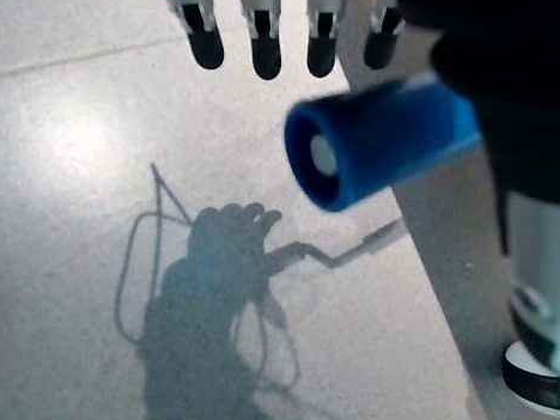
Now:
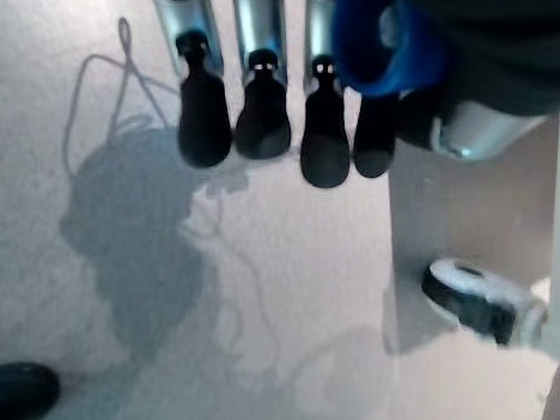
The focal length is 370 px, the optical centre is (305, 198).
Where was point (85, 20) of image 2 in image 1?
[92, 218]
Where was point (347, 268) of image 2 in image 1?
[416, 386]
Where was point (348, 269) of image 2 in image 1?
[418, 387]
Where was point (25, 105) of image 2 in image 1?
[44, 319]
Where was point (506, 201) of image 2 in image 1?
hidden
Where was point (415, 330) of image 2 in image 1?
out of view
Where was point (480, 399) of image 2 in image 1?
out of view
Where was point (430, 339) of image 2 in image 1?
out of view
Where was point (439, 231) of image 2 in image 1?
[500, 310]
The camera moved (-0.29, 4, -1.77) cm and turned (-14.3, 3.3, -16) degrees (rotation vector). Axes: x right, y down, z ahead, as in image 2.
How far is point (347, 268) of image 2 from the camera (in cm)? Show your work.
Match in image 1: (416, 386)
Lens distortion: small
Corrected for the turn = (416, 386) rotated by (14.3, -3.3, 16) degrees = (346, 298)
Disparity in y = 298 - 268 = 30 px
Pixels from centre = 298 - 198 = 100 px
Depth = (focal length * move down - pixels from centre * move ahead) / disparity = (370 * 4 - 100 * (-1.77)) / 30 = (1480 - (-177)) / 30 = 1657 / 30 = 55.2 cm
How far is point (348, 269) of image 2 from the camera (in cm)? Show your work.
Match in image 1: (418, 387)
Lens distortion: small
Corrected for the turn = (418, 387) rotated by (14.3, -3.3, 16) degrees = (348, 299)
Disparity in y = 299 - 269 = 30 px
Pixels from centre = 299 - 198 = 101 px
Depth = (focal length * move down - pixels from centre * move ahead) / disparity = (370 * 4 - 101 * (-1.77)) / 30 = (1480 - (-178.77)) / 30 = 1658.77 / 30 = 55.3 cm
